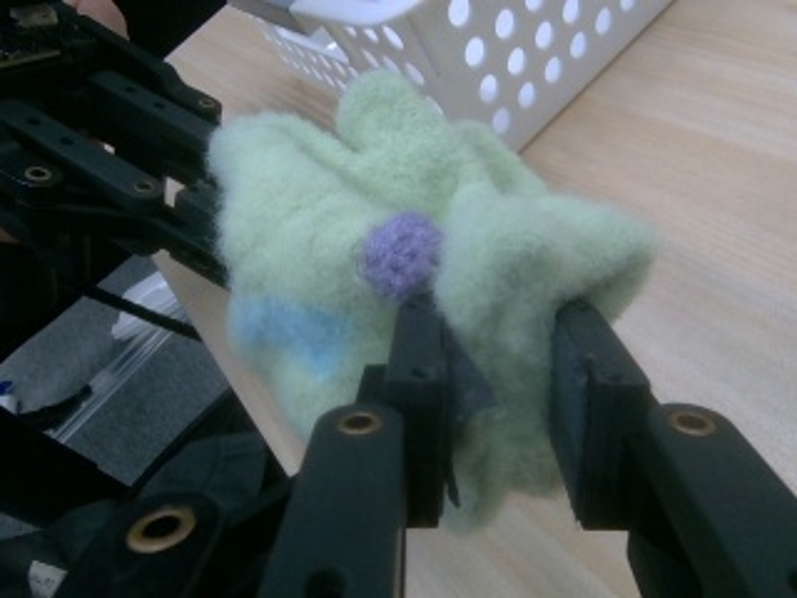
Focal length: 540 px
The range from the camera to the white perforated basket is 7.5 inches.
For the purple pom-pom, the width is 0.5 inches.
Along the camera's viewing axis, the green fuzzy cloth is 3.4 inches out.
